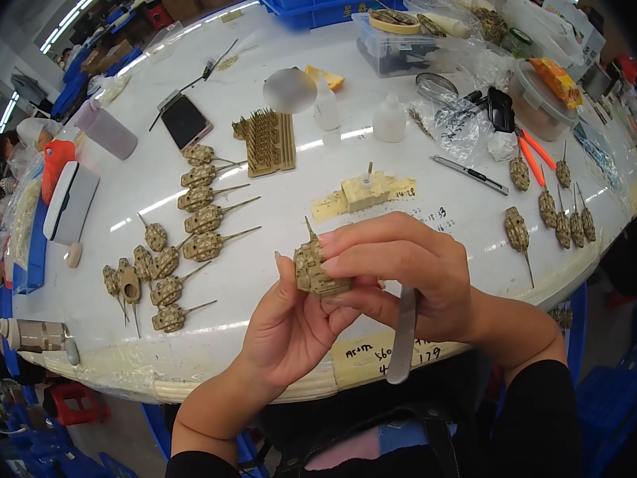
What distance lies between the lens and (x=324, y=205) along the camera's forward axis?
0.311 meters

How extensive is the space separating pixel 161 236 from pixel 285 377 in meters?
0.290

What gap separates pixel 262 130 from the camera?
1.138 ft

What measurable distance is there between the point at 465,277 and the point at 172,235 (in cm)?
38.2

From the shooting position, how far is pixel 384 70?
0.353 meters

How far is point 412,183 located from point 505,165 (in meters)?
0.178

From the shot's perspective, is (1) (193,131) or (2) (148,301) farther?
(1) (193,131)

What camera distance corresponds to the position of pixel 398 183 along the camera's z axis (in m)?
0.305

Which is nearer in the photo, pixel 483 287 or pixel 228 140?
pixel 483 287

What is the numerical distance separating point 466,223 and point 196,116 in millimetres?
486

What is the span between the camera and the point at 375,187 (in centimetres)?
27.3

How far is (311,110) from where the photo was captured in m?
0.357

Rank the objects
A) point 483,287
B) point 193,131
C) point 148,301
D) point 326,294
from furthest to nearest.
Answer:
point 193,131 > point 148,301 > point 483,287 > point 326,294

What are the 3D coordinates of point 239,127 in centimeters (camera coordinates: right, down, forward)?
(-12.8, -18.4, 35.6)

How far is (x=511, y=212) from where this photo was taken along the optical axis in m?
0.258

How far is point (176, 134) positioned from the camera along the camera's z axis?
0.380m

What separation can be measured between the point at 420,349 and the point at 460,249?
0.596ft

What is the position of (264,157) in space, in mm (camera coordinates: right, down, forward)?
(-77, -118, 334)

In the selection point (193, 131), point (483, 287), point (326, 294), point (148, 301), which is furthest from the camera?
point (193, 131)

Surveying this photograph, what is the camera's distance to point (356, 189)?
10.89 inches

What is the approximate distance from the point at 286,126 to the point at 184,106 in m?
0.256

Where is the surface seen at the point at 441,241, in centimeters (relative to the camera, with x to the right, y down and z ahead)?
(6.9, 0.1, 12.4)

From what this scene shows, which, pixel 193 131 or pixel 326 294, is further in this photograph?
pixel 193 131
